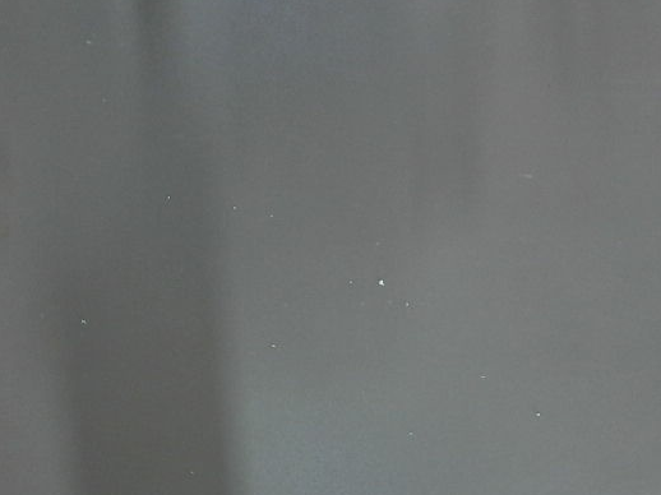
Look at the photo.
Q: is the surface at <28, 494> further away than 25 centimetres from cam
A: Yep
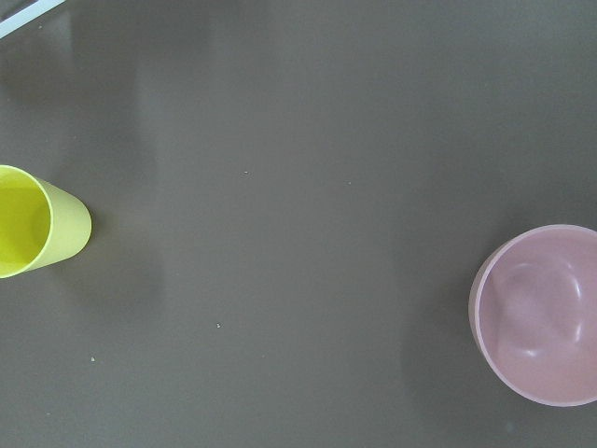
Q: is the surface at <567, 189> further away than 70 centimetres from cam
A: Nope
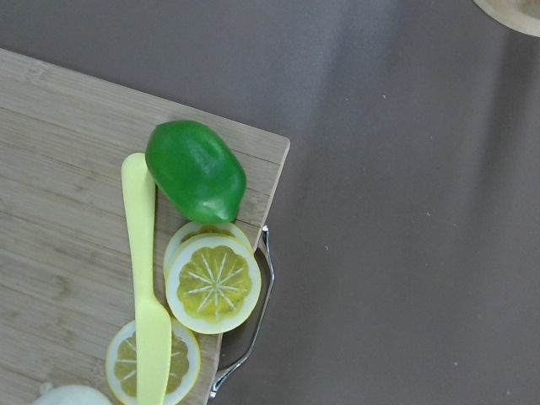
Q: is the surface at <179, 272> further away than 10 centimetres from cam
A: Yep
